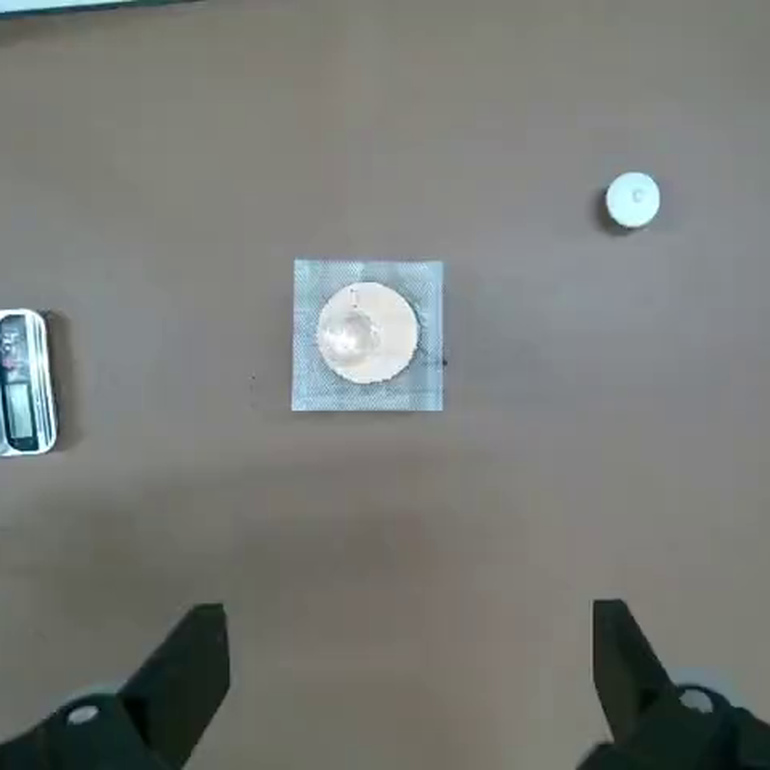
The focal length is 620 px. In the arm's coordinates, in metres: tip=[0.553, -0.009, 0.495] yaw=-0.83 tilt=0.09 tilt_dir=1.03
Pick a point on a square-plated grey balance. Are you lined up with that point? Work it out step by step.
Square-plated grey balance: at (321, 389)
Going straight down, the gripper lands at: (455, 425)
Gap right in the picture: about -0.110 m
Gap up in the picture: about 0.043 m
Picture right, in the arm's axes = (cos(yaw), sin(yaw)) = (cos(-0.83), sin(-0.83)) = (0.675, -0.738)
Picture up, in the arm's axes = (-sin(yaw), cos(yaw)) = (0.738, 0.675)
Move = gap right * picture right + gap up * picture up = -0.110 * (0.675, -0.738) + 0.043 * (0.738, 0.675) = (-0.043, 0.110) m
New position = tip + move = (0.553, -0.009) + (-0.043, 0.110) = (0.510, 0.101) m
Length of the move = sqrt((-0.043)^2 + 0.110^2) = 0.118 m
Lined up (within 0.02 m)? 0.118 >= 0.02, so no
